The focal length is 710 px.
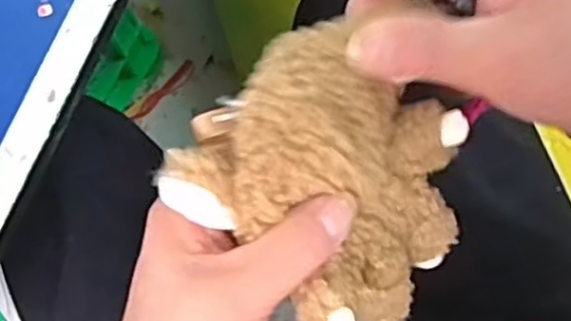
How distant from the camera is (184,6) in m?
0.949

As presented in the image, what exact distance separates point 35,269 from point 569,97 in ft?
1.002

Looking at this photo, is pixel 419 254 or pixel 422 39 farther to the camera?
pixel 419 254

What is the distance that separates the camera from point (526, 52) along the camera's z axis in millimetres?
258

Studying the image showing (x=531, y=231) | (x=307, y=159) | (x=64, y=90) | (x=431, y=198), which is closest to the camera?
(x=307, y=159)

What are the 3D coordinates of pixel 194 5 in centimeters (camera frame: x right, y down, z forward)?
(-12.2, -20.7, 95.1)

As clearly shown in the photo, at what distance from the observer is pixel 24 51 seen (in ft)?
1.190

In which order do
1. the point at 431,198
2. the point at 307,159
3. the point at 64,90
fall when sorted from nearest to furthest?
1. the point at 307,159
2. the point at 431,198
3. the point at 64,90

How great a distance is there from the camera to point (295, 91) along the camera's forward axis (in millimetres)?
251

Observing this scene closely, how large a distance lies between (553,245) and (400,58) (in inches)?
9.70

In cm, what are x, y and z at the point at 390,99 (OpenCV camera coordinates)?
(4.2, -2.4, 28.4)

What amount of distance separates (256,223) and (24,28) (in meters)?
0.186

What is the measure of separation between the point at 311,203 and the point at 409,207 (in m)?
0.054

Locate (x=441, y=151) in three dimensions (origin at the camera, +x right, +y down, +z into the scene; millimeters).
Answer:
(64, -4, 295)

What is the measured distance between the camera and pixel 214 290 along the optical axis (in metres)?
0.259

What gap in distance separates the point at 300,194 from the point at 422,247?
7.2 centimetres

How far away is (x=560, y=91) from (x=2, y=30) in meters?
0.271

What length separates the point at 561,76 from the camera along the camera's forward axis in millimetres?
258

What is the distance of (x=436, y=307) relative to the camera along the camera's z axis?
45.4 centimetres

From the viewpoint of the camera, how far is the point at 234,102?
0.258 metres

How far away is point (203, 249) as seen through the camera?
0.275 m
